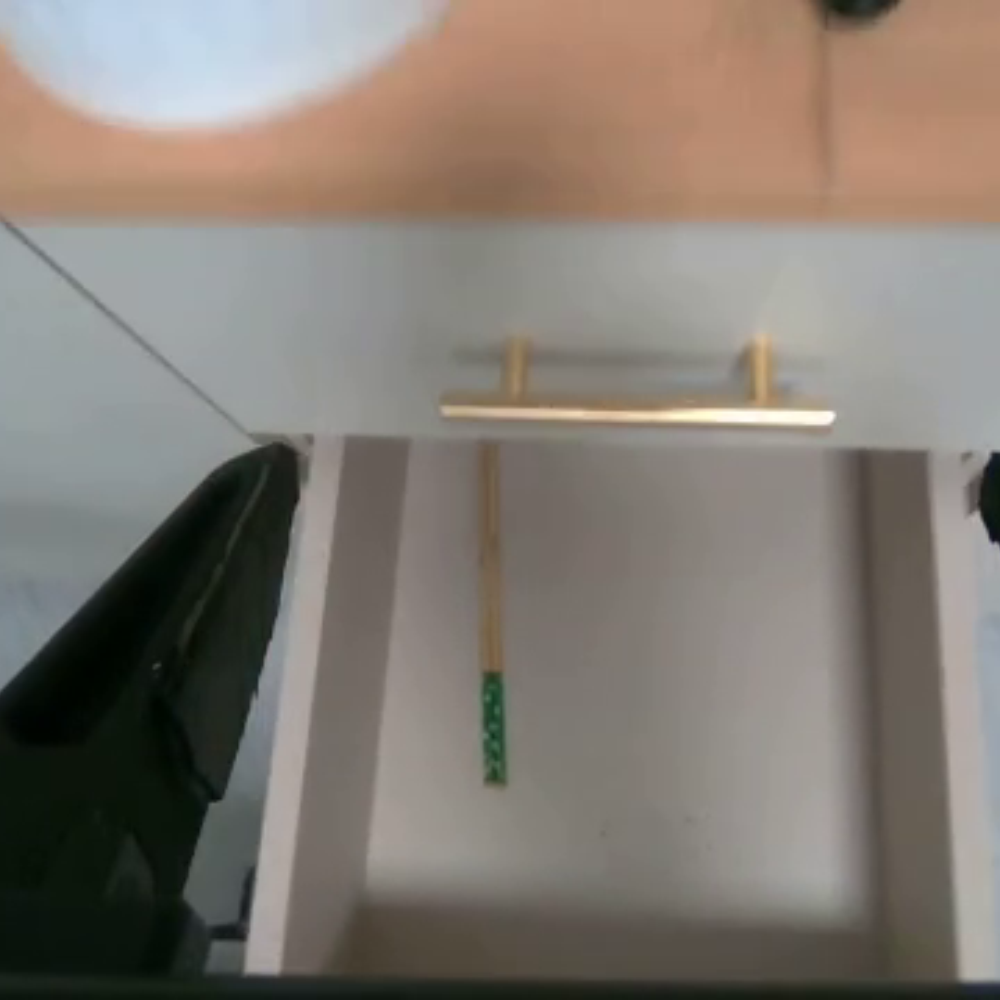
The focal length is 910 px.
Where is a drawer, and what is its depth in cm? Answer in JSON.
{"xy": [729, 831], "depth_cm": 57.1}
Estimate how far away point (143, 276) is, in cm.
27.2
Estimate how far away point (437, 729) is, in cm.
59.5
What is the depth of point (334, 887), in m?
0.51
